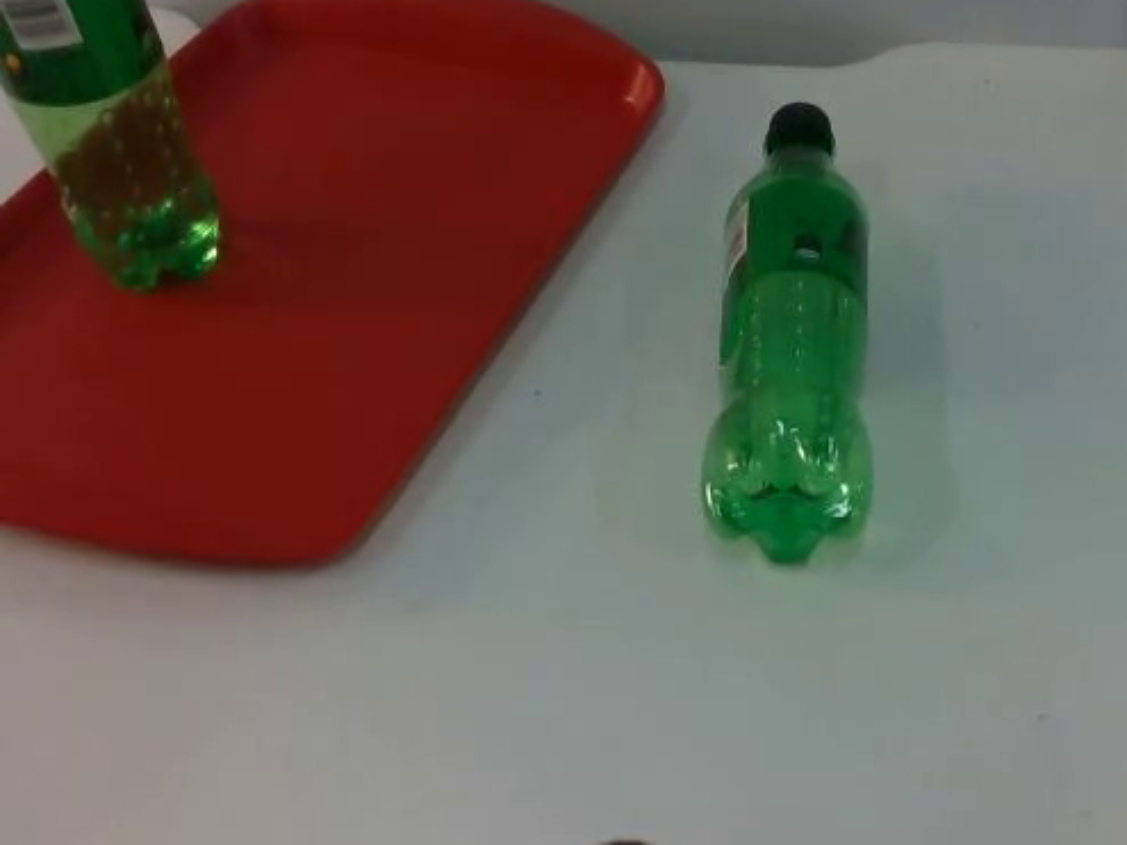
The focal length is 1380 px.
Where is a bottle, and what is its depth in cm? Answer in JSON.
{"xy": [786, 461], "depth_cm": 47.5}
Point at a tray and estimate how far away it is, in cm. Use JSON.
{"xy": [413, 142], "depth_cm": 68.9}
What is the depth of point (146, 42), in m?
0.550
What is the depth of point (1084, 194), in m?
0.642
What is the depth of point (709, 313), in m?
0.600
